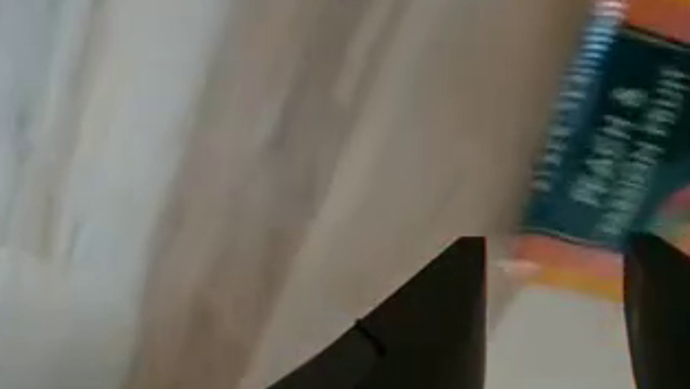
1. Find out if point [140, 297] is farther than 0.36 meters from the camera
Nope
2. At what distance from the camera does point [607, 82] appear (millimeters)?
Estimated at 119 millimeters.
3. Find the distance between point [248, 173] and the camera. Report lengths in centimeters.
Around 15.2 centimeters.
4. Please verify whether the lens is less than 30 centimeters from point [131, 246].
Yep
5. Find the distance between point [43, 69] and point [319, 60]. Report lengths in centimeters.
Straight line: 5.5 centimeters.
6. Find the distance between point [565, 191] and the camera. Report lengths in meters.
Roughly 0.132 meters from the viewpoint.
